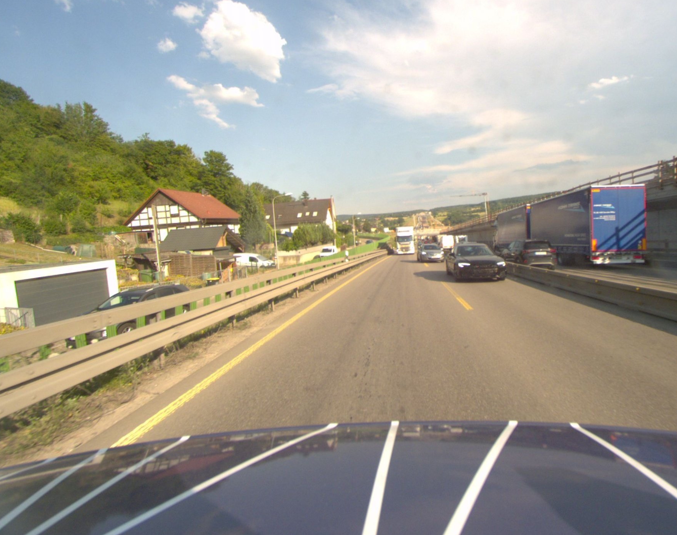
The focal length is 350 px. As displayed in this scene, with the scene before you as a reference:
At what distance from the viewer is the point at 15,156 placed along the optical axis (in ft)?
161

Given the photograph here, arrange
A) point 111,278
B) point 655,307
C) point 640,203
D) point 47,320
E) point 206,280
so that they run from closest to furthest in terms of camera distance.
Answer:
point 655,307 < point 640,203 < point 47,320 < point 111,278 < point 206,280

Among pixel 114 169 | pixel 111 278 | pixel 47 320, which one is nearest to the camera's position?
pixel 47 320

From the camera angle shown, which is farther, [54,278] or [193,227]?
[193,227]

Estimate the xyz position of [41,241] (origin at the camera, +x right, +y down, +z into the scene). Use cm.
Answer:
(-2512, -243, 3522)

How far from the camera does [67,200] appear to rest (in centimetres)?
4480

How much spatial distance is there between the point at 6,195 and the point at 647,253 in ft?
195

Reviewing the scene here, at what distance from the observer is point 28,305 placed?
1701 centimetres

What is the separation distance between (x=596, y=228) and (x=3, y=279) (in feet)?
80.7

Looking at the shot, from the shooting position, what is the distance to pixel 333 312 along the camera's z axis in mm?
8734

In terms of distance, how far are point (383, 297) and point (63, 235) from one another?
3844cm

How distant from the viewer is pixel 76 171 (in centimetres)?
5873

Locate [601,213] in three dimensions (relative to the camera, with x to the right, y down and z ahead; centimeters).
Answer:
(1198, -240, 1389)

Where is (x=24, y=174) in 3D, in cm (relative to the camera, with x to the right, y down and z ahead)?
(-3563, -1102, 4706)

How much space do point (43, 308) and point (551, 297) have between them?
66.5 ft

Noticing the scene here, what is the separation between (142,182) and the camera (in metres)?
71.7

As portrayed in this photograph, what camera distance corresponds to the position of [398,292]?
37.9ft

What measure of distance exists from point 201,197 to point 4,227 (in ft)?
65.6

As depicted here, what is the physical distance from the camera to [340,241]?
62784 mm

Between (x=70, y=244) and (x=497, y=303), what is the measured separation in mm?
40635

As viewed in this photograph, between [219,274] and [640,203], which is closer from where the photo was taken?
[640,203]

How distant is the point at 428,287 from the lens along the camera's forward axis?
1220 centimetres

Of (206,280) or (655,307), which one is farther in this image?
(206,280)
